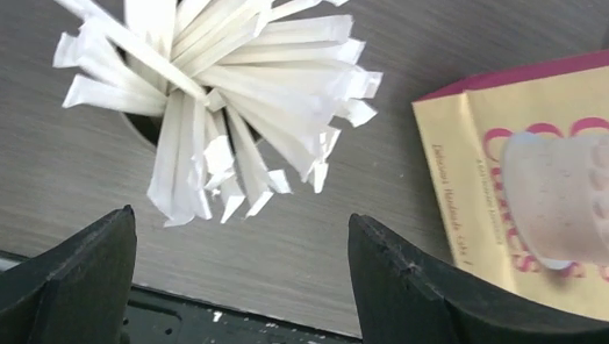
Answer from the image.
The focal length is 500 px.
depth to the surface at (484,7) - 21.8 in
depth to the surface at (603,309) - 16.5 in
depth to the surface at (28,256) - 15.5 in
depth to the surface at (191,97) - 12.1 in
